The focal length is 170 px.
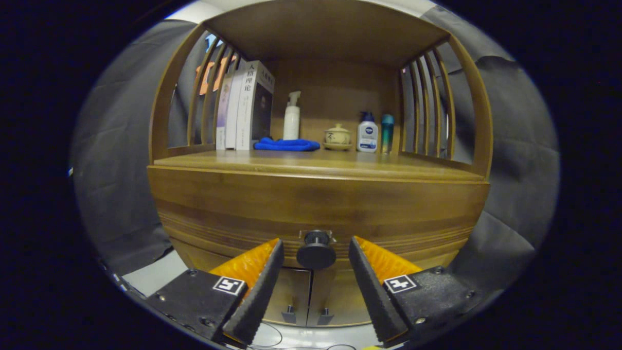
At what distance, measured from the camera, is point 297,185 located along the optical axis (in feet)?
0.491

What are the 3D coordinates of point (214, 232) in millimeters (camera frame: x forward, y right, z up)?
(173, -125, -84)

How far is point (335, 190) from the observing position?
14.7cm

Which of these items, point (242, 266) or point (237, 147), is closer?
point (242, 266)

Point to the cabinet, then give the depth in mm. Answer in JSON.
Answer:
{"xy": [189, 213], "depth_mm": 172}

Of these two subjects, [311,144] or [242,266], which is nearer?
[242,266]

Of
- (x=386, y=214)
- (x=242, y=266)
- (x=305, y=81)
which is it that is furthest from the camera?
(x=305, y=81)

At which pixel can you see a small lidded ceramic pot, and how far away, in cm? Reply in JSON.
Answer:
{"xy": [337, 136], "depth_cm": 44.4}

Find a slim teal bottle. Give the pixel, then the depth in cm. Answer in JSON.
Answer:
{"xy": [387, 131], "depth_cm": 48.5}

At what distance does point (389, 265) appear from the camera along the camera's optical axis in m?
0.088

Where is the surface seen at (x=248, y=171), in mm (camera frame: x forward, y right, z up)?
(157, -62, 4)

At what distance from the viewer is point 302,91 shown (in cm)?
50.7

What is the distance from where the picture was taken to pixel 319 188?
0.485 ft

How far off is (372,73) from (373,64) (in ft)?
0.179

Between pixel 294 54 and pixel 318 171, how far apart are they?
0.590m

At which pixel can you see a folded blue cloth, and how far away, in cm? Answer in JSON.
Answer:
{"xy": [286, 144], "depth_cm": 39.3}

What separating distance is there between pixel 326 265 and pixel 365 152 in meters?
0.396

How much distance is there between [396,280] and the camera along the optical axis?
0.063 metres

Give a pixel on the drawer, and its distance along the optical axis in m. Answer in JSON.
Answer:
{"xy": [317, 208], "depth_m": 0.152}

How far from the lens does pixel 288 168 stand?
0.154 meters

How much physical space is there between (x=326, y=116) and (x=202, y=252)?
540mm

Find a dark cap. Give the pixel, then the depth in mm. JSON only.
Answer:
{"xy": [368, 116], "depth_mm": 475}

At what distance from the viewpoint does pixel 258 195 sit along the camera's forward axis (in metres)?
0.158
